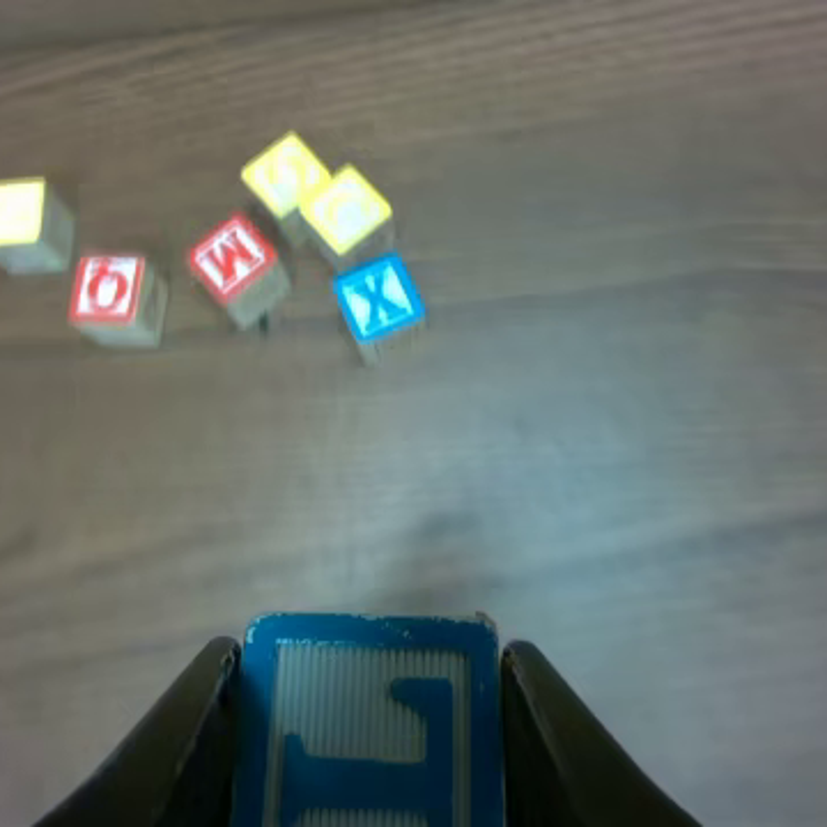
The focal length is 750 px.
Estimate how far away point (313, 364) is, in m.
0.331
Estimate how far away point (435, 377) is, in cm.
32.2
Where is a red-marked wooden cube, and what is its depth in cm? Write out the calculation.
Location: (240, 272)
Edge pixels: (209, 233), (273, 308)
Apparent size = sqrt((273 - 209)^2 + (308 - 233)^2) = 99 px
Physical size ≈ 4.2 cm
Depth = focal length * physical size / apparent size = 750 * 4.2 / 99 = 31.8 cm
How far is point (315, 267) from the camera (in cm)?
34.1
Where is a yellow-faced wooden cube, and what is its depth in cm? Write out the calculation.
Location: (24, 219)
Edge pixels: (24, 180), (24, 274)
Apparent size = 274 - 180 = 94 px
Physical size ≈ 4.4 cm
Depth = focal length * physical size / apparent size = 750 * 4.4 / 94 = 35.1 cm
